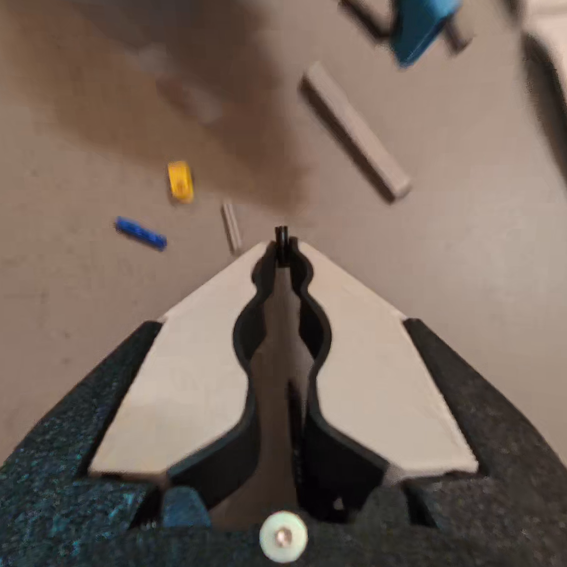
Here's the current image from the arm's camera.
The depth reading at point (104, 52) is 20 cm.
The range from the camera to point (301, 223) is 17 cm.
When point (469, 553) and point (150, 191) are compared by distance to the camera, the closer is point (469, 553).
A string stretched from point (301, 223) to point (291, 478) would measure 10 cm.
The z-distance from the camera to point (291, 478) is 16 cm.
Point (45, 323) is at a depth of 18 cm.
